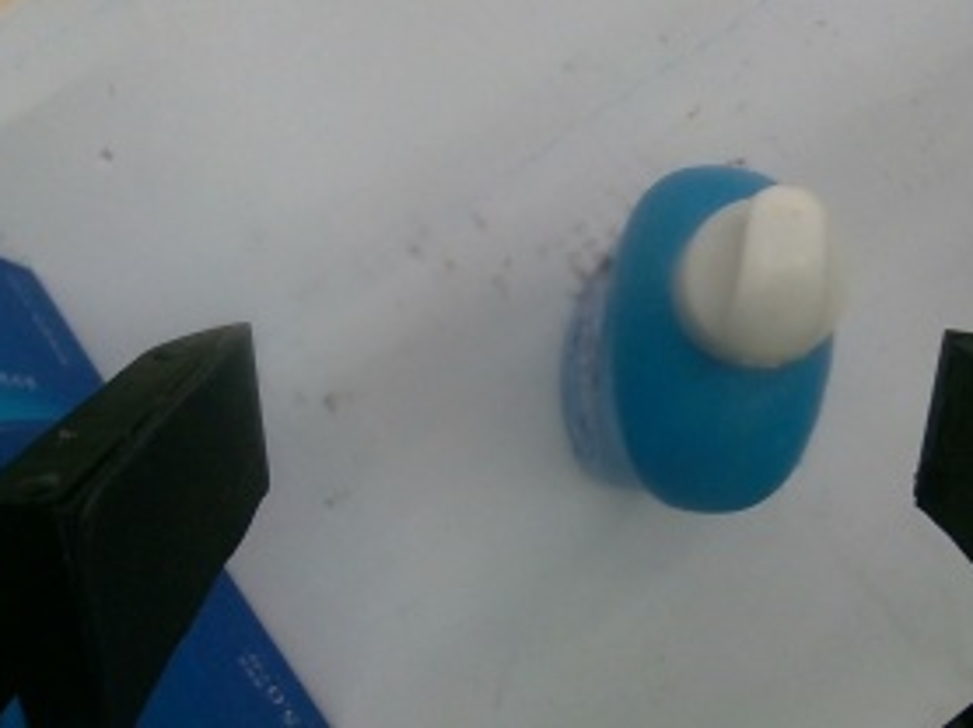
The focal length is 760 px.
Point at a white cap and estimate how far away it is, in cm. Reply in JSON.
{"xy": [761, 295], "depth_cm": 14.3}
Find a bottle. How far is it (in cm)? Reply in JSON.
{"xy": [698, 344], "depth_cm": 15.7}
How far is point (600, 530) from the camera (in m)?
0.33
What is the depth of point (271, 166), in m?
0.35
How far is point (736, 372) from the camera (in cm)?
15.9
